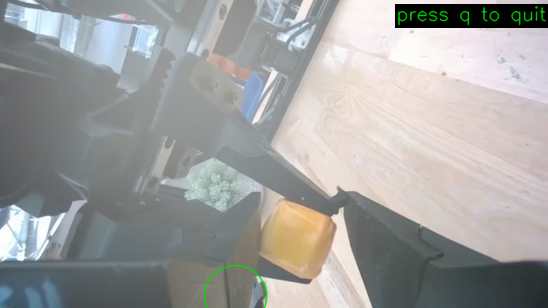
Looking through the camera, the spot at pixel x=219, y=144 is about 0.10 meters away.
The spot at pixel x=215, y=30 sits 0.12 meters from the camera.
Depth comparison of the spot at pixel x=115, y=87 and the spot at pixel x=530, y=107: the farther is the spot at pixel x=530, y=107.
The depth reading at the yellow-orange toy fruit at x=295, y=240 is 0.10 meters.
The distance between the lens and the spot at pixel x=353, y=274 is 0.31 meters.
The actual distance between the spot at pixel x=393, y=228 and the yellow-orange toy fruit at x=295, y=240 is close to 0.04 meters.
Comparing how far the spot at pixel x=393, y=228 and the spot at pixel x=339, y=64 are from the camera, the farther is the spot at pixel x=339, y=64.
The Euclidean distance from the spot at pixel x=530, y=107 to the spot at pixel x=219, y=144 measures 0.24 meters.
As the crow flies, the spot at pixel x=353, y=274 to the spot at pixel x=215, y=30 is 0.30 meters.
